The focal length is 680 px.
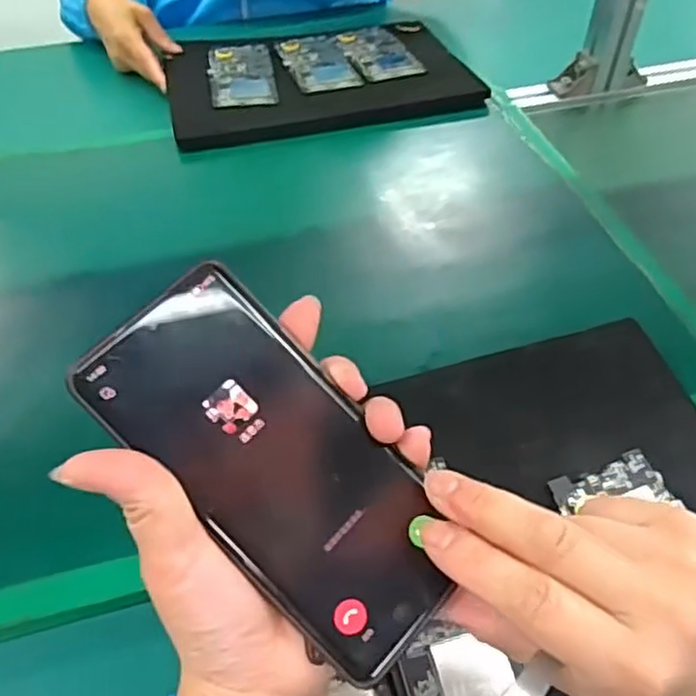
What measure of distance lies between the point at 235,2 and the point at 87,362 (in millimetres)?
777

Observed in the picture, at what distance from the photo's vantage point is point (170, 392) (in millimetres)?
254

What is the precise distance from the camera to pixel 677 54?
80.07 inches

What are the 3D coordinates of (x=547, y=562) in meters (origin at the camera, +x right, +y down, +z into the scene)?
(0.068, 0.073, 0.230)

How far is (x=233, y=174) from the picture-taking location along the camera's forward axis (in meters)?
0.693

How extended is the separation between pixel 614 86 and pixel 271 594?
731 mm

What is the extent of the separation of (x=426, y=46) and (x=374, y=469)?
2.220ft

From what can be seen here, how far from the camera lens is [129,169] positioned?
68.9 cm

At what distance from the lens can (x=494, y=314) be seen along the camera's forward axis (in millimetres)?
581

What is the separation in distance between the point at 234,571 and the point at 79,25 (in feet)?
2.638

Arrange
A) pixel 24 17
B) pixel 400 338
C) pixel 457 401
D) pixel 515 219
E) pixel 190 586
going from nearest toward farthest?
pixel 190 586 → pixel 457 401 → pixel 400 338 → pixel 515 219 → pixel 24 17

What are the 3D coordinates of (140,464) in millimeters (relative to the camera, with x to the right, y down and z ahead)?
(-71, 40, 232)

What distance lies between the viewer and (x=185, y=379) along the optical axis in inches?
10.09

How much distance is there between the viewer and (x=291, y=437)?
0.864 ft

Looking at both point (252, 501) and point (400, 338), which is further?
point (400, 338)

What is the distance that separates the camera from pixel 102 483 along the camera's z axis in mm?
222

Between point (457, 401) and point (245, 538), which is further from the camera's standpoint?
point (457, 401)

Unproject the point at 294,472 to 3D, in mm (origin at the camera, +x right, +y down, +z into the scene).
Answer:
(-21, 48, 260)

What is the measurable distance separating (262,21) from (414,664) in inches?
33.22

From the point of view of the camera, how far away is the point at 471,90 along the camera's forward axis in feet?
2.388

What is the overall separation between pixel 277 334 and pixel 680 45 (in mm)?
2203

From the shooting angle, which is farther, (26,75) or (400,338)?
(26,75)

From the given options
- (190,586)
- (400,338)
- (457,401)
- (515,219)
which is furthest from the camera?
(515,219)
